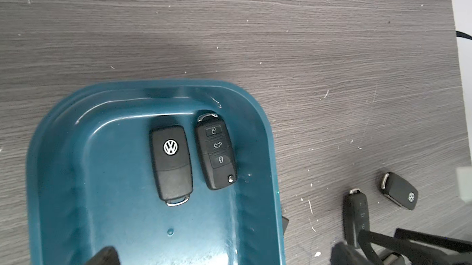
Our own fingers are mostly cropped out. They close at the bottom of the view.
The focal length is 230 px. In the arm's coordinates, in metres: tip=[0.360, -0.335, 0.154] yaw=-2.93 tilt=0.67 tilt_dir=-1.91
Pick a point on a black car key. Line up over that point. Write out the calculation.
Black car key: at (170, 153)
Going straight down, the gripper lands at: (170, 202)
Error right in the picture ~ -0.003 m
Error up in the picture ~ 0.042 m
Picture right, in the arm's axes = (cos(yaw), sin(yaw)) = (cos(-2.93), sin(-2.93)) = (-0.978, -0.210)
Picture up, in the arm's axes = (-sin(yaw), cos(yaw)) = (0.210, -0.978)
Move = error right * picture right + error up * picture up = -0.003 * (-0.978, -0.210) + 0.042 * (0.210, -0.978) = (0.012, -0.040) m
Goal = tip + move = (0.360, -0.335) + (0.012, -0.040) = (0.372, -0.375) m
Distance to move = sqrt(0.012**2 + (-0.040)**2) = 0.042 m
Already lined up (within 0.02 m)? 0.042 >= 0.02, so no
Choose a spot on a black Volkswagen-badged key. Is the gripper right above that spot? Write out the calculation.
Black Volkswagen-badged key: at (400, 191)
Going straight down, the gripper lands at: (170, 202)
Error right in the picture ~ 0.328 m
Error up in the picture ~ -0.011 m (measured parallel to the ground, though from here the point appears above the landing spot)
Picture right, in the arm's axes = (cos(yaw), sin(yaw)) = (cos(-2.93), sin(-2.93)) = (-0.978, -0.210)
Picture up, in the arm's axes = (-sin(yaw), cos(yaw)) = (0.210, -0.978)
Move = error right * picture right + error up * picture up = 0.328 * (-0.978, -0.210) + (-0.011) * (0.210, -0.978) = (-0.323, -0.058) m
Goal = tip + move = (0.360, -0.335) + (-0.323, -0.058) = (0.037, -0.393) m
Distance to move = sqrt((-0.323)**2 + (-0.058)**2) = 0.328 m
Lined up (within 0.02 m)? 0.328 >= 0.02, so no
